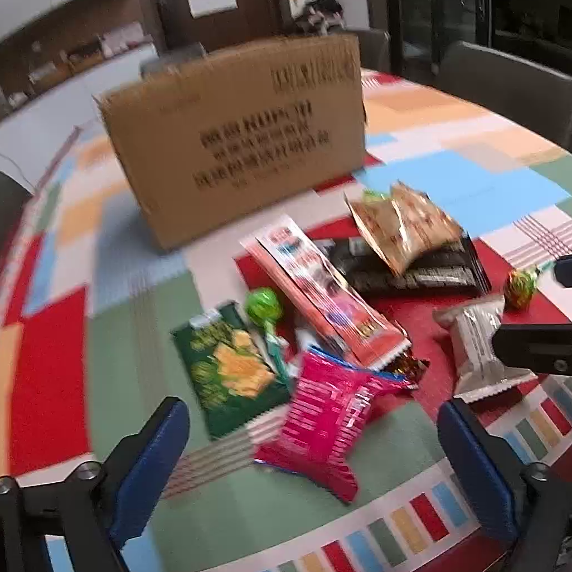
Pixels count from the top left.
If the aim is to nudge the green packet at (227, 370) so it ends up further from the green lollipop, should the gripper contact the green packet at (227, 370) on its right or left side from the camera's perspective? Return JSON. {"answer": "right"}
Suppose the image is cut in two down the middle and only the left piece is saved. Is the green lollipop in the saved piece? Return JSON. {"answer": "no"}
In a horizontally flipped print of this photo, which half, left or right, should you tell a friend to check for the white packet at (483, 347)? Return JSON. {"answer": "left"}
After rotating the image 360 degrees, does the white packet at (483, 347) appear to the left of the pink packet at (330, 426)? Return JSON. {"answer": "no"}
